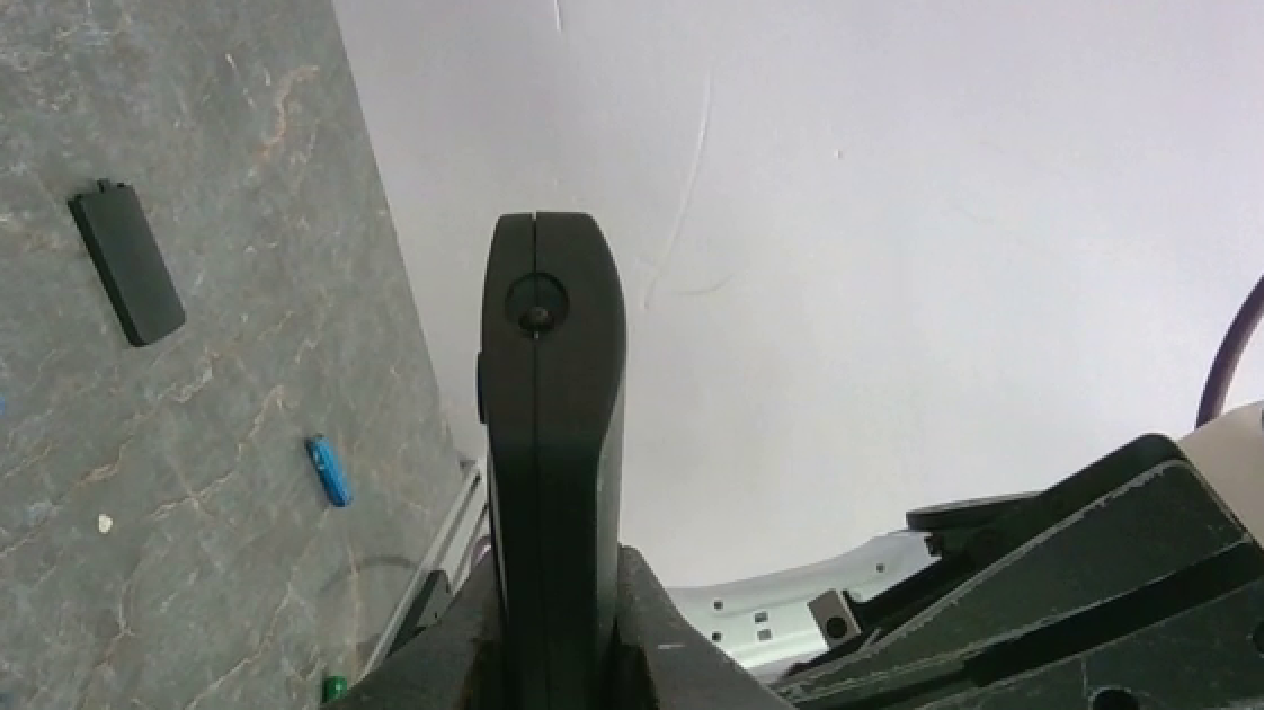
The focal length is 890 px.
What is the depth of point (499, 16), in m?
0.696
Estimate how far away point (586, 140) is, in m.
0.725
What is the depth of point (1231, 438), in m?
0.195
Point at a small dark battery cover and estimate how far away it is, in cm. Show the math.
Position in the image: (109, 217)
Opposite edges: (99, 191), (159, 337)
Apparent span = √((159 - 99)² + (337 - 191)²) = 158 px
Real span ≈ 5.6 cm
Distance from the camera = focal length · real span / apparent span = 890 · 5.6 / 158 = 31.5 cm
